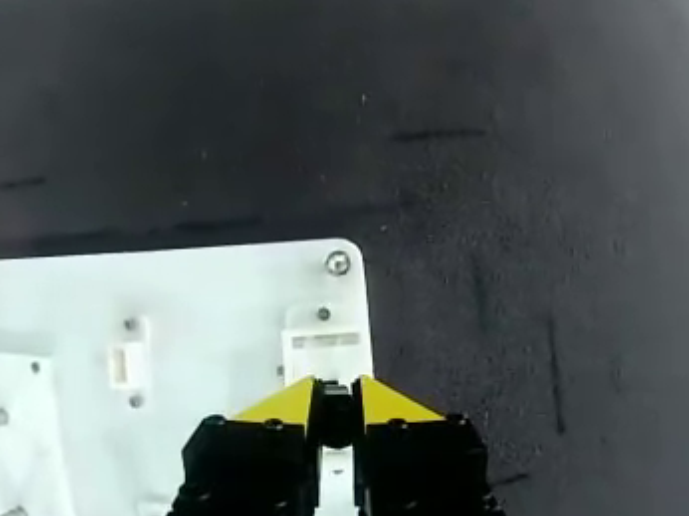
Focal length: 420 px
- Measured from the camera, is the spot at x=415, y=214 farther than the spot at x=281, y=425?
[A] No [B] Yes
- B
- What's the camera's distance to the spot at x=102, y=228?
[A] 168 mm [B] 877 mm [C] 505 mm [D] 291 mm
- A
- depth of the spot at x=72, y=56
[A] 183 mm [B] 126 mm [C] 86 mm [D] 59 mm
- A
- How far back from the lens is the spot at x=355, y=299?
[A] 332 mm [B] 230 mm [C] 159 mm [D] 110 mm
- C
